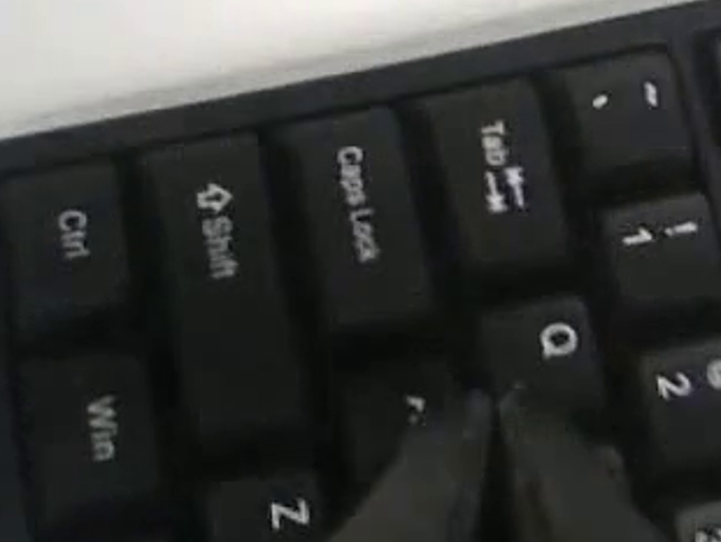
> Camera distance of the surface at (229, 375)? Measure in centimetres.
About 15 centimetres from the camera.
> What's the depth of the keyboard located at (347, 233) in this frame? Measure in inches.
Around 6 inches.
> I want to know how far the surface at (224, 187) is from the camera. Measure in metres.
Around 0.16 metres.
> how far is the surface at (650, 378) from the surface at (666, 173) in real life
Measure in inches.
About 1 inch, straight-line.
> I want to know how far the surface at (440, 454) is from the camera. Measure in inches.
Roughly 4 inches.
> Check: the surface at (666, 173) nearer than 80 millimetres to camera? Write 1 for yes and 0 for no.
0
